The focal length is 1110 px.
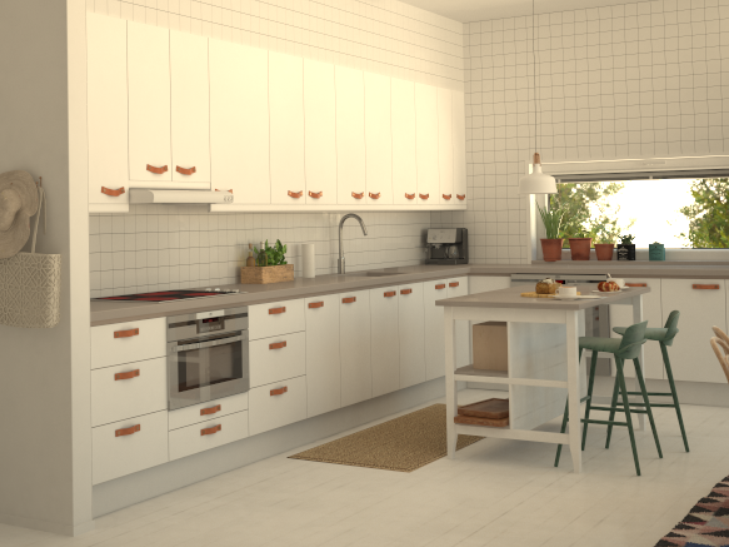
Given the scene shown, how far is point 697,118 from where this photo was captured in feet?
27.1

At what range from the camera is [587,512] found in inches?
201

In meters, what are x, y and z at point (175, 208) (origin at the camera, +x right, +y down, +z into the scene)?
(-1.08, -0.37, 6.26)

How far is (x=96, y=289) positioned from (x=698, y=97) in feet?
15.7

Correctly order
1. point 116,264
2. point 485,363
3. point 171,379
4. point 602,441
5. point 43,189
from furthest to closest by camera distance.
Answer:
point 602,441
point 485,363
point 116,264
point 171,379
point 43,189

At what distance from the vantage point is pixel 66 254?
15.3ft

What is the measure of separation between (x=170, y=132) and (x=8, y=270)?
4.31ft

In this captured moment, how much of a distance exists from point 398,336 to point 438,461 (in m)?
1.50

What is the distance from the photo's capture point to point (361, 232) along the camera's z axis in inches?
324

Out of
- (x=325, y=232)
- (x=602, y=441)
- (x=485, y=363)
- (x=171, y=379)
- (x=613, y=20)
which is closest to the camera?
(x=171, y=379)

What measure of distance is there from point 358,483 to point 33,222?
209 cm

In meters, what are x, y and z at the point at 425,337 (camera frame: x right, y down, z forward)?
(0.42, 0.44, 7.90)

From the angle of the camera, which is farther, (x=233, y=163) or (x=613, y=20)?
(x=613, y=20)

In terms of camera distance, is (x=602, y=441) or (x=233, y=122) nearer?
(x=233, y=122)

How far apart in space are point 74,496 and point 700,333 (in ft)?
15.4

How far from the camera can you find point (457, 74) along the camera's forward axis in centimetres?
897

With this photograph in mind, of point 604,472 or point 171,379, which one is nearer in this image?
point 171,379

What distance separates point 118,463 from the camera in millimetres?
5026

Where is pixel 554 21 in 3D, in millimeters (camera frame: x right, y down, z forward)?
(1486, -1969, 8704)

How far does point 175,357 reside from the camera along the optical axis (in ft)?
17.6

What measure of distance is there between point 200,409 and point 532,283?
3.46 m

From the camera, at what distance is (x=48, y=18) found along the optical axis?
4.64 metres

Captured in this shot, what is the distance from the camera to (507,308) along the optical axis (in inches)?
236
